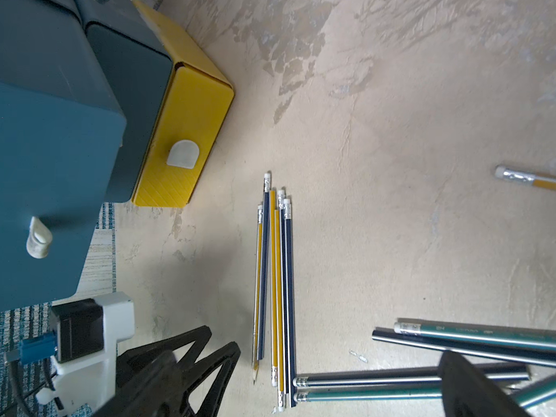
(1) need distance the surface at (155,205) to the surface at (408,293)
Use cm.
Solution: That's roughly 34 cm.
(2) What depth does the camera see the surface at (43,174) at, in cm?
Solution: I'd say 19 cm.
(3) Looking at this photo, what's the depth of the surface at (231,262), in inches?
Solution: I'd say 14 in.
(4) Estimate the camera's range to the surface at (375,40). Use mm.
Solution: Close to 219 mm.
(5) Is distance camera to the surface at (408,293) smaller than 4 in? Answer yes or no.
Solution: No
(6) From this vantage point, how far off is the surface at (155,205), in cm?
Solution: Its depth is about 40 cm.
